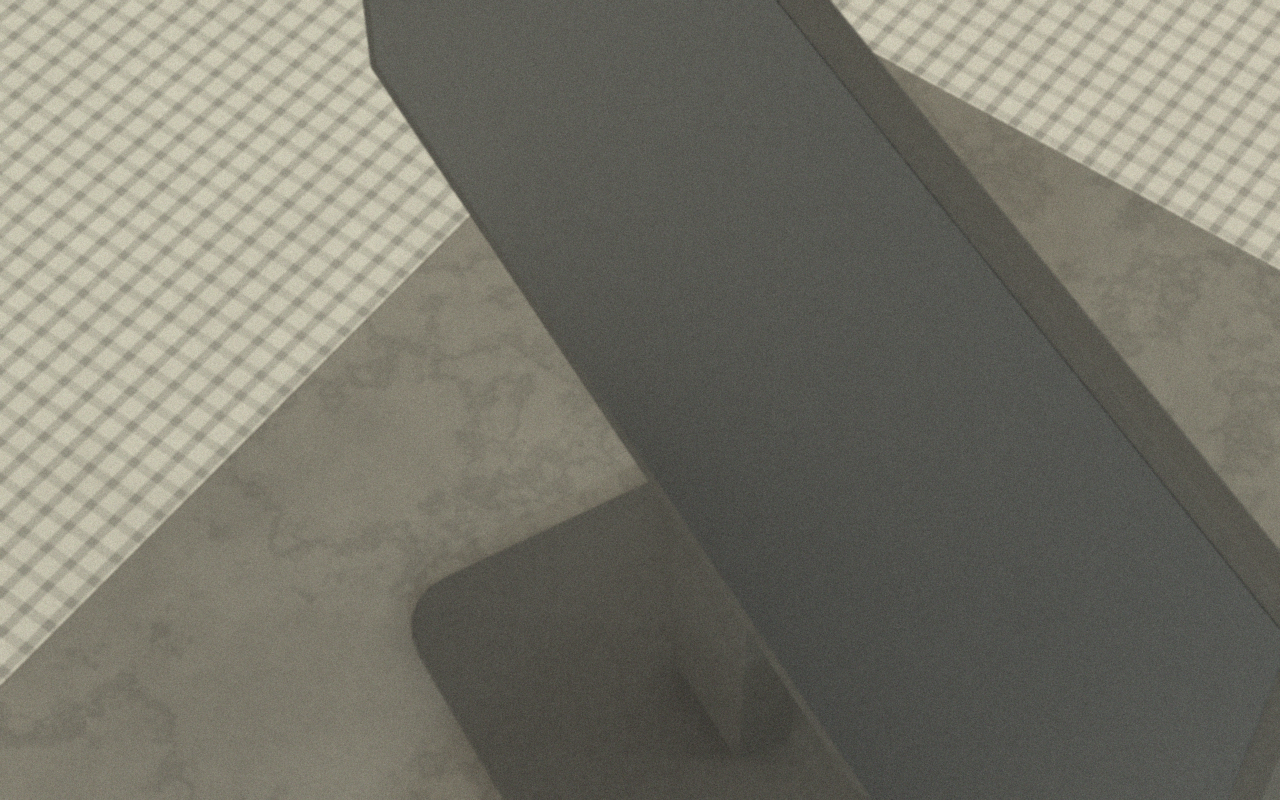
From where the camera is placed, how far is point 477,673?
1123 mm

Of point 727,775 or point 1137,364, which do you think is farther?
point 1137,364

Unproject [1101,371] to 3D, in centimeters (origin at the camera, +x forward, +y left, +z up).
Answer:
(63.5, -10.9, 0.7)

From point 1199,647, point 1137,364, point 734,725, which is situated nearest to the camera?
point 1199,647

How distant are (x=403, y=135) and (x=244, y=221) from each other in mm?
146

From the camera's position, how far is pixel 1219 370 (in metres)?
1.224

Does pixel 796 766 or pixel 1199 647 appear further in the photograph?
pixel 796 766

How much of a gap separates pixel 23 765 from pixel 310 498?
0.170m

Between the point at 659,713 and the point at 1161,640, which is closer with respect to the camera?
the point at 1161,640

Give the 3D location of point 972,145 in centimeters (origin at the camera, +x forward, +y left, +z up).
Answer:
(130.0, -16.0, 12.3)

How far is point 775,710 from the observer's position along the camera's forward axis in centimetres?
108.1

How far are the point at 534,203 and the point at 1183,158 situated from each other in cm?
121.5

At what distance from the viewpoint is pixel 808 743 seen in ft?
3.623

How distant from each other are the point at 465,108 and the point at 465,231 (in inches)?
9.67

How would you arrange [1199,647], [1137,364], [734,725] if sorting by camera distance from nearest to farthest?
1. [1199,647]
2. [734,725]
3. [1137,364]

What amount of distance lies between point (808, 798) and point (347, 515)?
0.242 metres

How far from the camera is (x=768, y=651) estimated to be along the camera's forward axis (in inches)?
38.03

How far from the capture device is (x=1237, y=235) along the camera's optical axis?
6.789 ft

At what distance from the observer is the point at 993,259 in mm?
661

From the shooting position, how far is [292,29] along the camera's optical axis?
7.191ft

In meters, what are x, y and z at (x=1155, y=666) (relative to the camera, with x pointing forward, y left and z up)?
(0.672, -0.128, -0.066)

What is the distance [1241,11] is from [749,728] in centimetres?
128.8

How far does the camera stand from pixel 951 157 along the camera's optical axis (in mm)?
672
